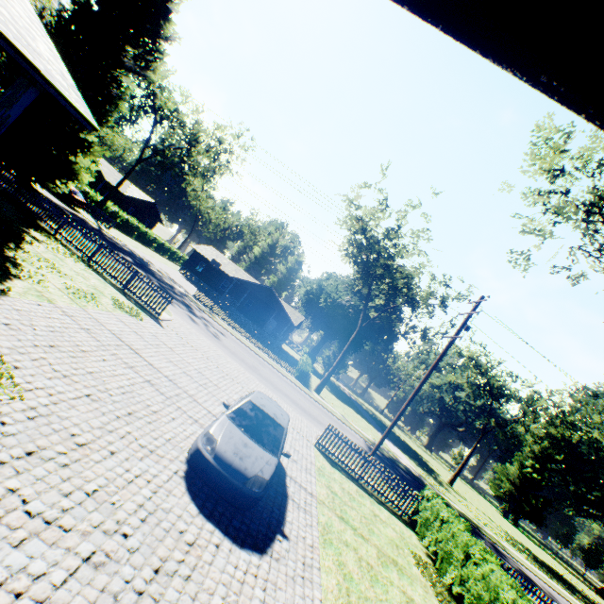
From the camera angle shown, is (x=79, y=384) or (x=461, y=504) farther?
(x=461, y=504)

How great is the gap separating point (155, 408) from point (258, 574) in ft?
14.5

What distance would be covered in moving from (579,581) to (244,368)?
2669 inches

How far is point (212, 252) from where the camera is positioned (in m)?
52.1

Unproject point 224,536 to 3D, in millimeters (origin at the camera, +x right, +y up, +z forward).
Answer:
(-1434, -4320, 5562)

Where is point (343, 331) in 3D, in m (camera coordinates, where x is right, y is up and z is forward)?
(7.38, -5.35, 54.31)

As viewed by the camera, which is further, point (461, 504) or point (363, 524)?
point (461, 504)

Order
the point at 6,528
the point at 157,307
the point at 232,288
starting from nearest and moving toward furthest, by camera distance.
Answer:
1. the point at 6,528
2. the point at 157,307
3. the point at 232,288

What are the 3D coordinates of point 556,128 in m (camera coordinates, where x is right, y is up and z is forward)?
(9.87, 6.72, 11.72)

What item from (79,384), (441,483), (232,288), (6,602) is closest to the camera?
(6,602)

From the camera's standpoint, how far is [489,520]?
36969 millimetres

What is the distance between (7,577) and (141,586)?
1.49 metres

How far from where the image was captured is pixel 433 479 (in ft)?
114

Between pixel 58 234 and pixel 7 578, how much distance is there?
1791cm

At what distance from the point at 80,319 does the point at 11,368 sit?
4107 mm

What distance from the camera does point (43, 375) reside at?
20.0ft

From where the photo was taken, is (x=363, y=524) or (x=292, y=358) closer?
(x=363, y=524)

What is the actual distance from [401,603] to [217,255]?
5047cm

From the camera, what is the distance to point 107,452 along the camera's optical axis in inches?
214

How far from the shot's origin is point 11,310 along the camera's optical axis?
7297 millimetres

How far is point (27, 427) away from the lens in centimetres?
479

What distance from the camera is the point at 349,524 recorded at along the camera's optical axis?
9.59 m

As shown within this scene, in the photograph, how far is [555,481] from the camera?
203 ft
